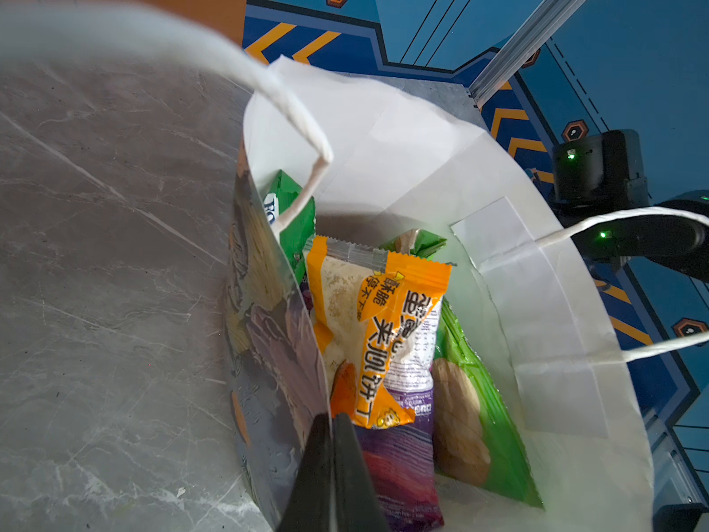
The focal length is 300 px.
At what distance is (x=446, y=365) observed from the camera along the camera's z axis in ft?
0.650

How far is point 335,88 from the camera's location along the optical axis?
14.4 cm

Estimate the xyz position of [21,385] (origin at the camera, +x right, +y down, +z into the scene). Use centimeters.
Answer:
(-29.0, 9.7, 23.9)

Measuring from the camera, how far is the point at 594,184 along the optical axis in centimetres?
32.5

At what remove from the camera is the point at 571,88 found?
63.7 cm

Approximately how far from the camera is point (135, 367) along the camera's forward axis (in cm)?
27.9

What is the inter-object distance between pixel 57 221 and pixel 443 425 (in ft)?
1.318

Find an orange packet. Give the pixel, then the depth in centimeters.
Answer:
(377, 322), 15.6 centimeters

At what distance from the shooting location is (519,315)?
0.222m

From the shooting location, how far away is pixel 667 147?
0.546 m

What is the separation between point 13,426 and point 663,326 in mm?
919

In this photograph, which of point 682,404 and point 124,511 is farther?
point 682,404

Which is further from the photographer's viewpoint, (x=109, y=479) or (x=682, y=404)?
(x=682, y=404)

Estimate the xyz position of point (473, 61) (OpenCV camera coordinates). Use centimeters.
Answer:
(26.7, -43.7, 69.4)

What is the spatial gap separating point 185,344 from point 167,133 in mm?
255

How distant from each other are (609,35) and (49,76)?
2.908 ft

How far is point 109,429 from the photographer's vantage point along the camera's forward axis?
256 millimetres

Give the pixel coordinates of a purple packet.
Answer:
(401, 464)
